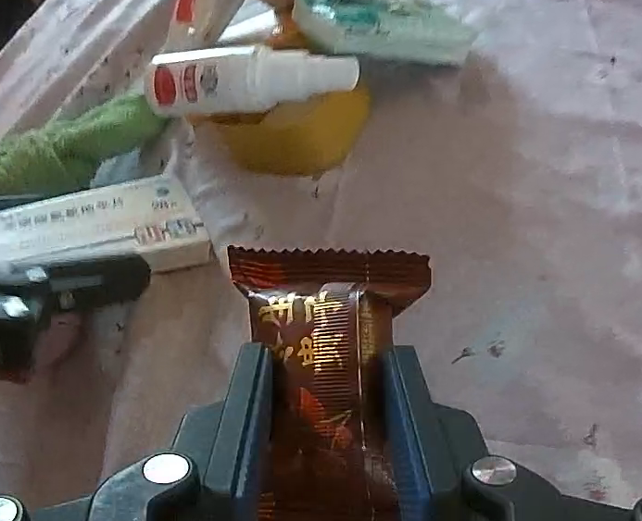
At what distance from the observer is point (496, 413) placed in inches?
6.38

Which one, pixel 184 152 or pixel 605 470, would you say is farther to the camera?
pixel 184 152

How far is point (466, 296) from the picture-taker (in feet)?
0.62

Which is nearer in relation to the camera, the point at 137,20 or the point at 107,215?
the point at 107,215

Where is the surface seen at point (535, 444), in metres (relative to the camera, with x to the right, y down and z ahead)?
(0.062, 0.054, 0.151)

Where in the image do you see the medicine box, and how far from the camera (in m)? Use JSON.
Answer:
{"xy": [93, 227], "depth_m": 0.231}

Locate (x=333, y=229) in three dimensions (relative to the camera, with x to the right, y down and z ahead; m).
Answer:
(0.005, -0.013, 0.232)

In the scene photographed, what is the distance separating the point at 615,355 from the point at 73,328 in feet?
0.73

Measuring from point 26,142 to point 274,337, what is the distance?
0.24m

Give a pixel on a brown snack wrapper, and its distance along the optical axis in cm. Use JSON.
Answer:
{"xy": [333, 291], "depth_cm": 12.5}

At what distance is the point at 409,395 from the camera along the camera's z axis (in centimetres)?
9.7

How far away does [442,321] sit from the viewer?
188 mm

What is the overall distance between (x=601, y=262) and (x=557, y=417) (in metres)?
0.06

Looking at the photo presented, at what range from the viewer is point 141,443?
202mm

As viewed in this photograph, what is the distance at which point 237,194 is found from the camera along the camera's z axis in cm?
26.6

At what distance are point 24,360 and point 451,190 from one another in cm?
16.5

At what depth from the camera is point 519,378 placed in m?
0.17

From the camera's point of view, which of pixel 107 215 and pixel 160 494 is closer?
pixel 160 494

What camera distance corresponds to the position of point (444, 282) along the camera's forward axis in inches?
7.75
